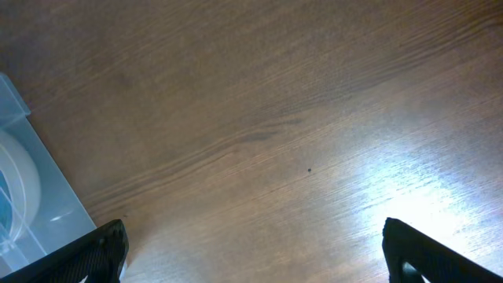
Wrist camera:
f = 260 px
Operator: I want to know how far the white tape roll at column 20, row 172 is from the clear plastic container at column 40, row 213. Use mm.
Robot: From the white tape roll at column 20, row 172 to the clear plastic container at column 40, row 213 it is 96 mm.
